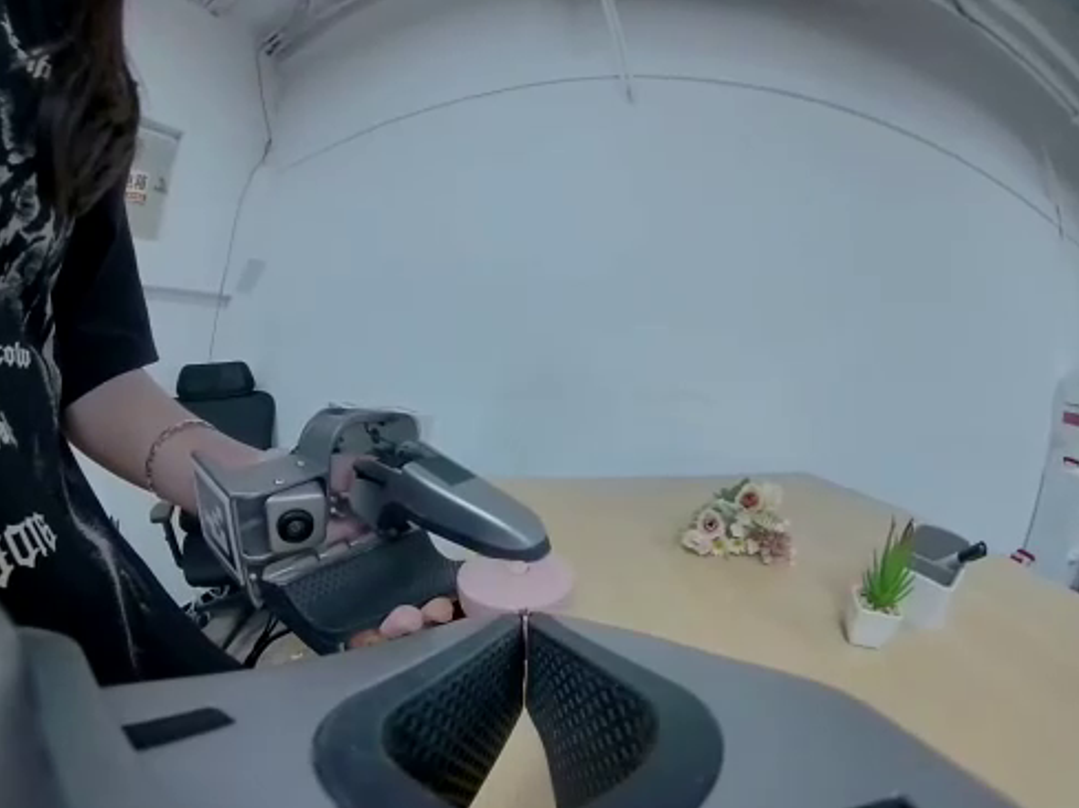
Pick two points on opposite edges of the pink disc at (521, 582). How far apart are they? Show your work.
Physical size ~ 4.8 cm
Edges: (457, 588), (572, 579)
Size in the image = sqrt((572 - 457)**2 + (588 - 579)**2) = 115 px
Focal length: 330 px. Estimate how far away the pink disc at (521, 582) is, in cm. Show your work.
Distance = focal length * physical size / size in the image = 330 * 4.8 / 115 = 13.8 cm
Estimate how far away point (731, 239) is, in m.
0.850
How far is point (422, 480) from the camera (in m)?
0.158
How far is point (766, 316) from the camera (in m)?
0.870
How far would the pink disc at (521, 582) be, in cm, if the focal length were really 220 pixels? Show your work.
Distance = focal length * physical size / size in the image = 220 * 4.8 / 115 = 9.2 cm
